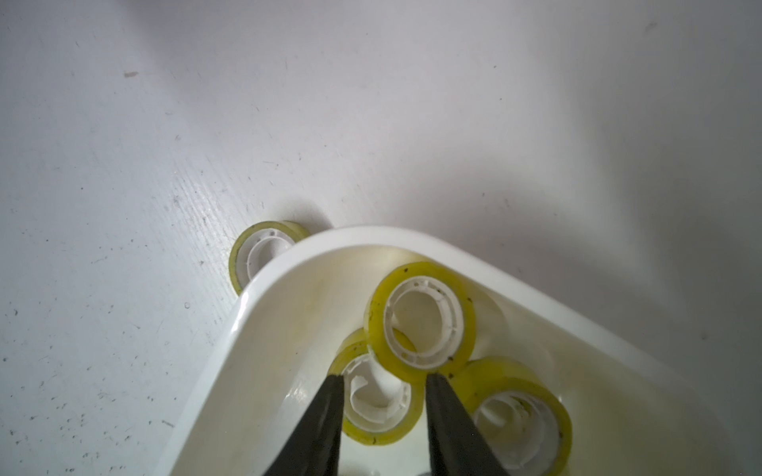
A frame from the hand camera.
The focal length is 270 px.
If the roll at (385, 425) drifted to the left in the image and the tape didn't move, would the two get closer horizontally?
yes
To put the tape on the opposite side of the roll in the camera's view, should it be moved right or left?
right
